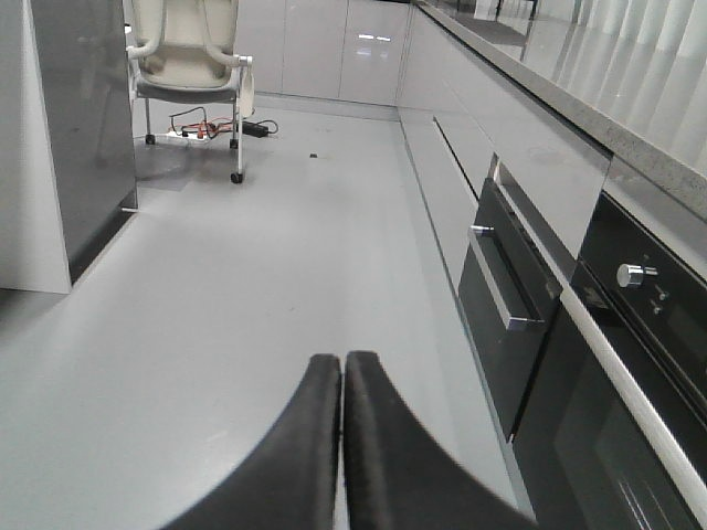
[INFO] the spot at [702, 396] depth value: 0.6m
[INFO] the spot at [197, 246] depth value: 2.0m
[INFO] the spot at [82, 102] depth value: 1.7m
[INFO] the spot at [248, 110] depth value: 2.6m
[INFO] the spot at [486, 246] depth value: 1.4m
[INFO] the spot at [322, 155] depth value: 3.1m
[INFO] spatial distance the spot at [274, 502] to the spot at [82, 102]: 1.8m
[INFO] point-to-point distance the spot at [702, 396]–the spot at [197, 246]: 1.7m
